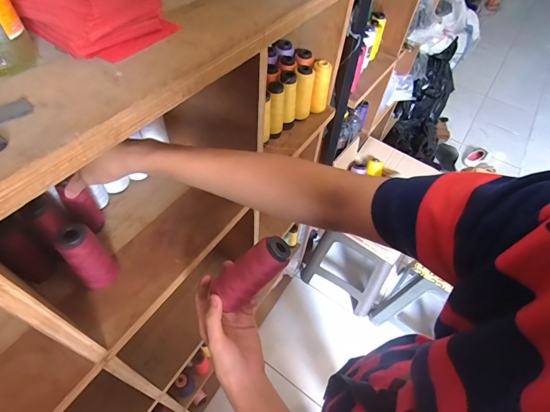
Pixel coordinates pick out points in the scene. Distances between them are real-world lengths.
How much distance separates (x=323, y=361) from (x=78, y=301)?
3.914 feet

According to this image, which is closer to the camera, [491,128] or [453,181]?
[453,181]

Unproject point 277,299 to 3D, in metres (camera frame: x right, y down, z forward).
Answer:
(0.012, 0.415, 1.414)

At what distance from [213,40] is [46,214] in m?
0.306

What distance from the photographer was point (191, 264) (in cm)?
48.6

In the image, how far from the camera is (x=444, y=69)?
5.650 feet

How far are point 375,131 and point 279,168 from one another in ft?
4.686

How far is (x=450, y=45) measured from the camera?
167.7 centimetres

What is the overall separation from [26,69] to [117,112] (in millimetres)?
102

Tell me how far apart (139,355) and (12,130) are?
590 mm

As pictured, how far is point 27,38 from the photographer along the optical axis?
0.896 ft

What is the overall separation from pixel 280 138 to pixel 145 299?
15.92 inches

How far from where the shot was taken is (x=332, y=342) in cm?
141.2

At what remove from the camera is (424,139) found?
5.741 ft

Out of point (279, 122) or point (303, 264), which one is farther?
point (303, 264)

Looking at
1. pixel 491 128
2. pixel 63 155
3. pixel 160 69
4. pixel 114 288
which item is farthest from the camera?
pixel 491 128

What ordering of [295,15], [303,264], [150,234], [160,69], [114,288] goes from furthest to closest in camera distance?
[303,264], [150,234], [114,288], [295,15], [160,69]

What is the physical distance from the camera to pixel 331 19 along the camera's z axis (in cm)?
60.6

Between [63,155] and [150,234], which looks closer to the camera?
[63,155]

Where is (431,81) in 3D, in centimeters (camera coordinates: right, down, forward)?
(81.5, -64.9, 166.1)

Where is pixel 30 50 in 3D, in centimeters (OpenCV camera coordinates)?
(-21.1, -13.5, 27.5)

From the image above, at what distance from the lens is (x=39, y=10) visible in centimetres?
27.8

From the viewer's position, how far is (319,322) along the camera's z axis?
1441 mm
